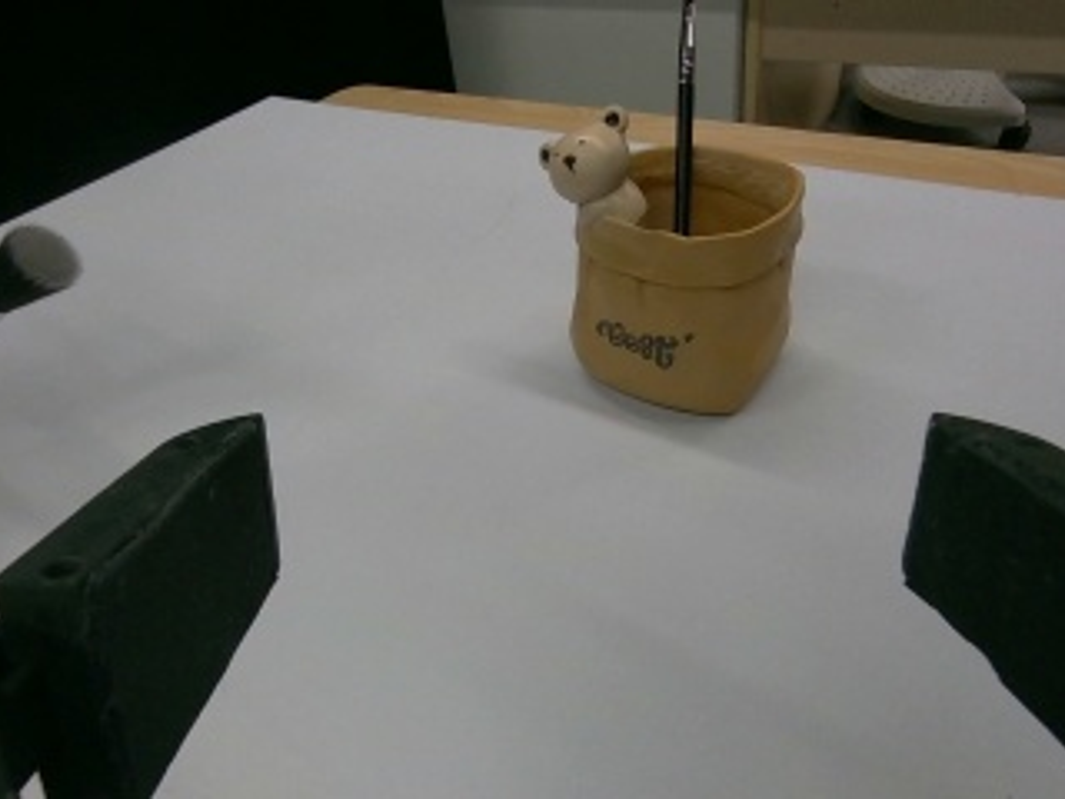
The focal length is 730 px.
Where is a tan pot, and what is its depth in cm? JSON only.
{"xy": [687, 281], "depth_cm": 23.3}
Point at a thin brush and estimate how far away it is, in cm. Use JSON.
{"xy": [683, 111], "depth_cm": 26.8}
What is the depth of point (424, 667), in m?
0.21
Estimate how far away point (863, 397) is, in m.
0.27
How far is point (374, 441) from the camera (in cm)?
29.0
